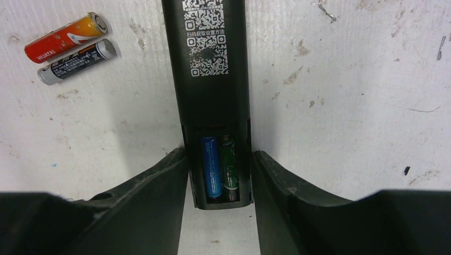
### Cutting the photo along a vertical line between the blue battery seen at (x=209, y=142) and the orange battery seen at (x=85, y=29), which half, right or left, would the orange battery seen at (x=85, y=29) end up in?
left

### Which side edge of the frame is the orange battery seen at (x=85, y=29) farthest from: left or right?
right

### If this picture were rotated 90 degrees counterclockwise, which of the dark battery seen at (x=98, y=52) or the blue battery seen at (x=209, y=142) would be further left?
the dark battery

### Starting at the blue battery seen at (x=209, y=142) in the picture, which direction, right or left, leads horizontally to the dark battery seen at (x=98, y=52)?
left

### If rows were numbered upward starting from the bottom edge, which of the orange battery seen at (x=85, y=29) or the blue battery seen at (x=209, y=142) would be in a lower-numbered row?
the blue battery

